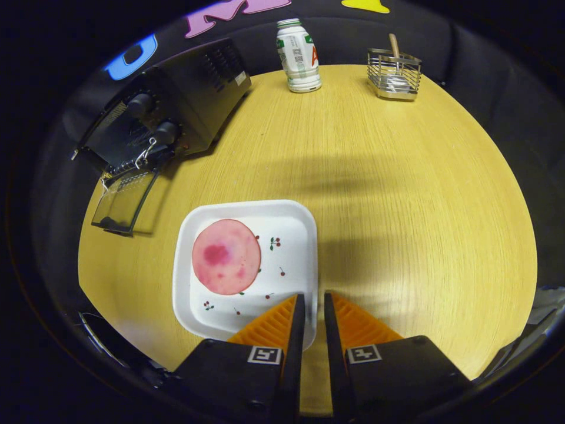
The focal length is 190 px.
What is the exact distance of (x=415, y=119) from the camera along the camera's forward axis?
0.204m

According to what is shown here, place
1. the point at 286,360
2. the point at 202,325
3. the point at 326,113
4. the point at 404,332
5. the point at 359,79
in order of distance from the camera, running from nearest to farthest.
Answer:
1. the point at 286,360
2. the point at 404,332
3. the point at 202,325
4. the point at 326,113
5. the point at 359,79

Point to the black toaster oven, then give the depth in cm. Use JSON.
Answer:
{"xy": [182, 100], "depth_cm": 18.3}

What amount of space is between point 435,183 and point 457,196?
30mm

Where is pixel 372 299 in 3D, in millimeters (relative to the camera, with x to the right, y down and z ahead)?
(70, 81, 128)

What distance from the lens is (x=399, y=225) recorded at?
148mm

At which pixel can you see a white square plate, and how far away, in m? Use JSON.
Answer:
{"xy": [289, 236], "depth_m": 0.180}

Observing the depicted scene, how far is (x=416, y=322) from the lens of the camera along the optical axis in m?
0.105

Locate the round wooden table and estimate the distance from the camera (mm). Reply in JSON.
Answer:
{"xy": [406, 205], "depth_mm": 154}

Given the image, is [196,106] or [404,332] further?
[196,106]

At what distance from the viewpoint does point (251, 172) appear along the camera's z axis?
22.9 cm

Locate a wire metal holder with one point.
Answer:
(394, 73)

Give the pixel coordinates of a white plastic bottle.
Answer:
[298,56]

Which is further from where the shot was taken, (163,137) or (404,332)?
(163,137)

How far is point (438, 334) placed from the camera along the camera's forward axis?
0.089 m

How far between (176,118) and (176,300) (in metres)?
0.250

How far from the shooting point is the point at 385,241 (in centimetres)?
14.6

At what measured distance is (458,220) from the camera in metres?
0.129

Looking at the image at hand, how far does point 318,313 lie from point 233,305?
0.271 ft

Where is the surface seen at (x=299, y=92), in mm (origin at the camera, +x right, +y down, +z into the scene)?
(21, -270, 311)

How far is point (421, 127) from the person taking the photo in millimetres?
194

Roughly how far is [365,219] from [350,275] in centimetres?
5.9
